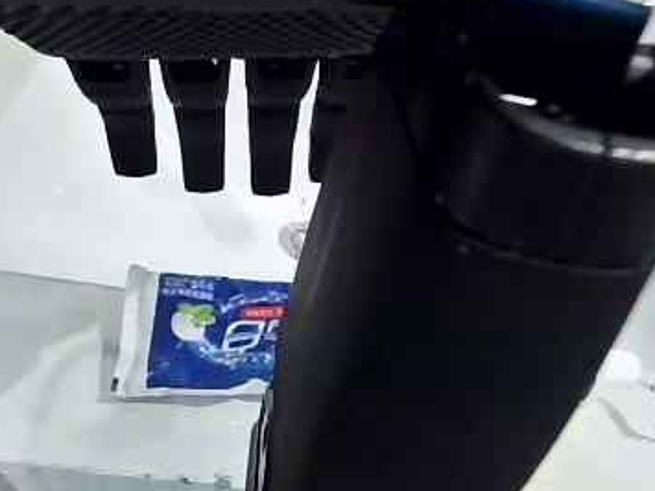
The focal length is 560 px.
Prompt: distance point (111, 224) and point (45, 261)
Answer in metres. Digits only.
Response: 0.037

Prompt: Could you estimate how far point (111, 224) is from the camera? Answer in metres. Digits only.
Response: 0.259

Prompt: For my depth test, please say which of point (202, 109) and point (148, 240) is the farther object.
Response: point (148, 240)

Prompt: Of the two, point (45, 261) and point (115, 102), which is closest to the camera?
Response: point (115, 102)

